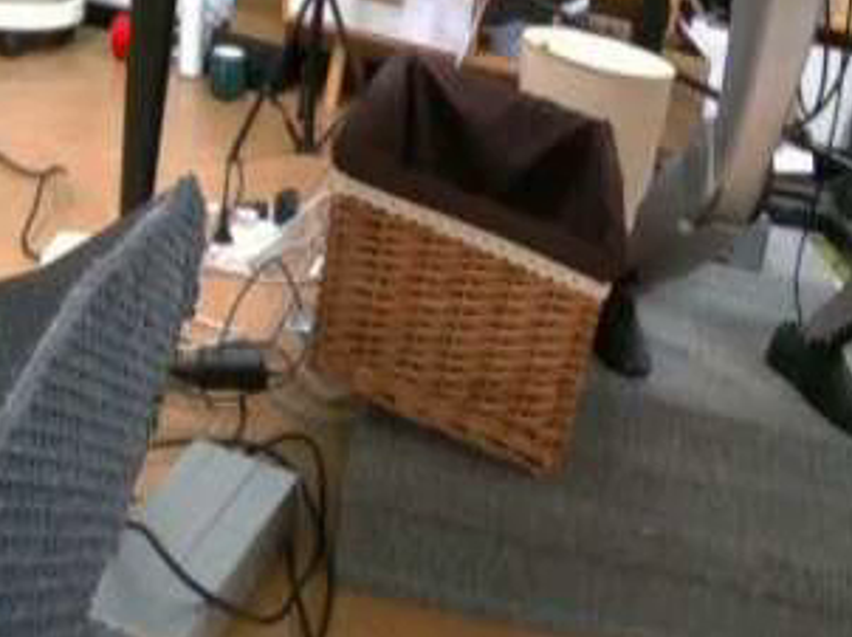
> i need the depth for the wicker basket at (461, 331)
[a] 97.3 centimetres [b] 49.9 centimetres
[a]
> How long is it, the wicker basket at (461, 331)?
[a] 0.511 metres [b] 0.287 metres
[b]
